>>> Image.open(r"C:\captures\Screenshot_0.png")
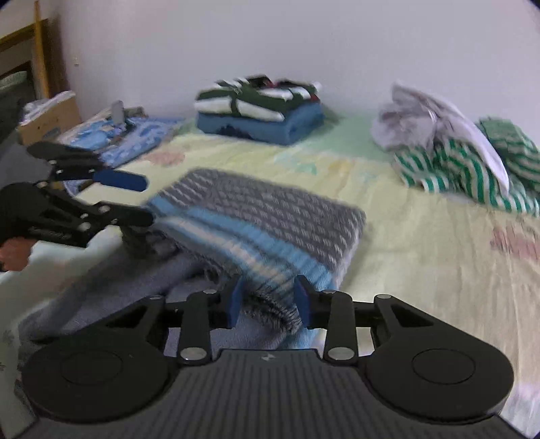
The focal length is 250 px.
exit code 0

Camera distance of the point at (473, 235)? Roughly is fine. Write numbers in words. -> twenty-two centimetres
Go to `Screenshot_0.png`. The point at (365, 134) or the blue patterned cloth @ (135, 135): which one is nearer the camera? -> the point at (365, 134)
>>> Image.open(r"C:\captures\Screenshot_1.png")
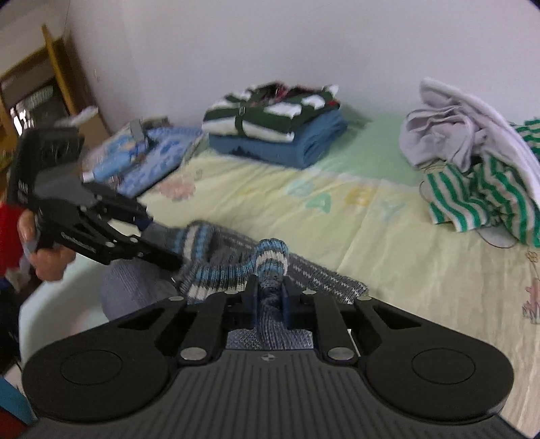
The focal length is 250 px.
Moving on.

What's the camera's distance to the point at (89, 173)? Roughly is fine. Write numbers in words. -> eighty-three centimetres
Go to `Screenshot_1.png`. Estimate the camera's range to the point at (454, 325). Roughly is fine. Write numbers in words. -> fifteen centimetres
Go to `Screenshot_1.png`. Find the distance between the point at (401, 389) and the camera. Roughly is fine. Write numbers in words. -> four centimetres
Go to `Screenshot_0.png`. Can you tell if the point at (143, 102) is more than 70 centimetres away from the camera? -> yes
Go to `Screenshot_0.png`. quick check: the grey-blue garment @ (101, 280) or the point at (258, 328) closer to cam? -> the point at (258, 328)
